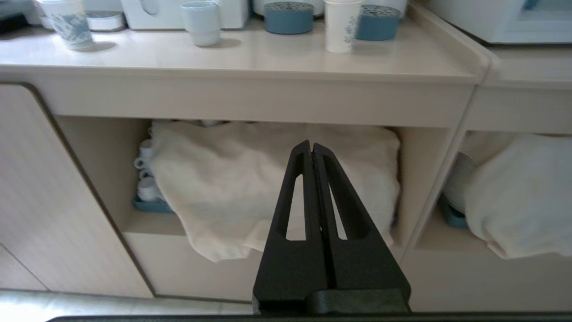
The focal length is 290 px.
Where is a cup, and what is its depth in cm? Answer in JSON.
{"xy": [201, 18], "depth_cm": 56.6}
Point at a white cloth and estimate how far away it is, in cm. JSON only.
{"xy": [219, 163], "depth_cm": 80.9}
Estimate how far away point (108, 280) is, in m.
0.989
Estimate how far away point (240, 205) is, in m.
0.827
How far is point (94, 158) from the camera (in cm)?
71.8
